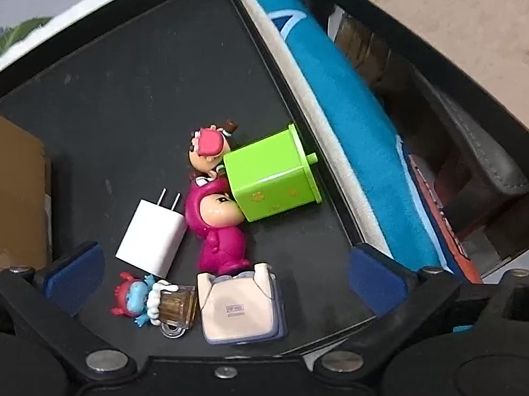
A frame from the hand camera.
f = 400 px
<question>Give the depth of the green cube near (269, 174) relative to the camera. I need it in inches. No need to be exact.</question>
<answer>I'd say 9 inches.</answer>
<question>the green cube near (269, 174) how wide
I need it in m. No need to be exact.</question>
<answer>I'd estimate 0.06 metres.</answer>
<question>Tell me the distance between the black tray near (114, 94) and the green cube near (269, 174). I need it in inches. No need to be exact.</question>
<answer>About 8 inches.</answer>
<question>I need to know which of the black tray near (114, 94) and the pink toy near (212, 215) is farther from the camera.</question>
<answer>The black tray is farther.</answer>
